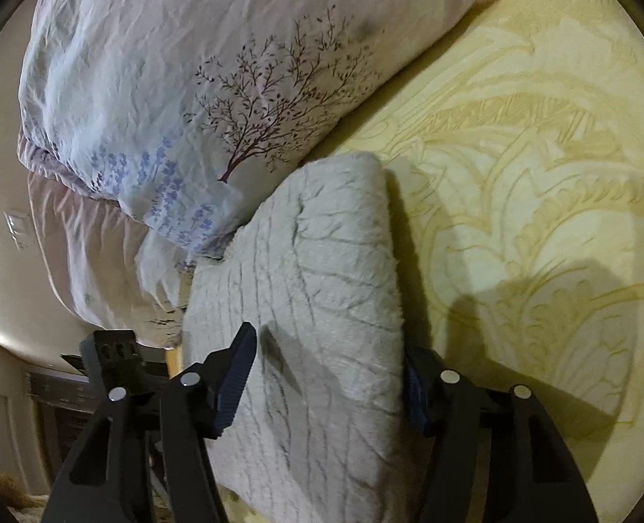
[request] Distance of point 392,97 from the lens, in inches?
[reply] roughly 5.3 inches
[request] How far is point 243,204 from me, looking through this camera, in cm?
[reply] roughly 20.3 centimeters
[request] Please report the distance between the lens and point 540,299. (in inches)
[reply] roughly 2.7 inches
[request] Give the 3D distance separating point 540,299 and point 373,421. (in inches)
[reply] roughly 2.8 inches
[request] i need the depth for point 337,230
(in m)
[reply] roughly 0.106 meters
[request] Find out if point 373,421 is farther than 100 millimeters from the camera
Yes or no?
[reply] no
